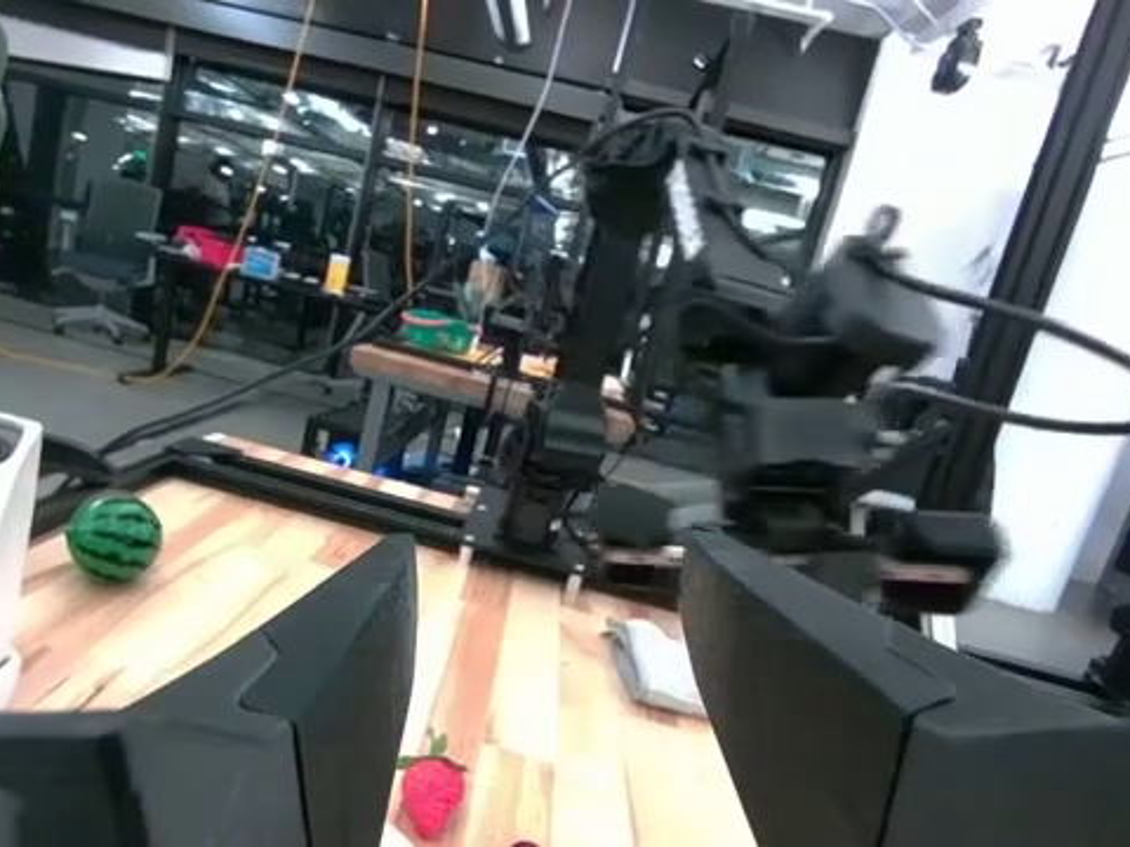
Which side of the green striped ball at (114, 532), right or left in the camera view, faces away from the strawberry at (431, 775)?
left

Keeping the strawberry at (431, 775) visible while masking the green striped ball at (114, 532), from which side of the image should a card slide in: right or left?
left

